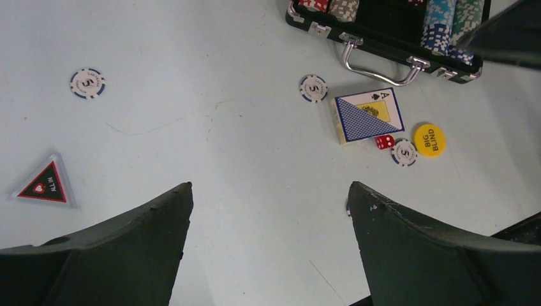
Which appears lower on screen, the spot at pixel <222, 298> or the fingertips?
the spot at pixel <222, 298>

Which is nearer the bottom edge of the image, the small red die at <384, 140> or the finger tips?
the finger tips

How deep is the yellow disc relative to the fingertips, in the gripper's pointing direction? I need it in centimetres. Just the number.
19.6

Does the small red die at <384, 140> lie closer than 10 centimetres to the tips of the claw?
no

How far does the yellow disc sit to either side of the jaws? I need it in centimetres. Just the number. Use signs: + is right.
23.3

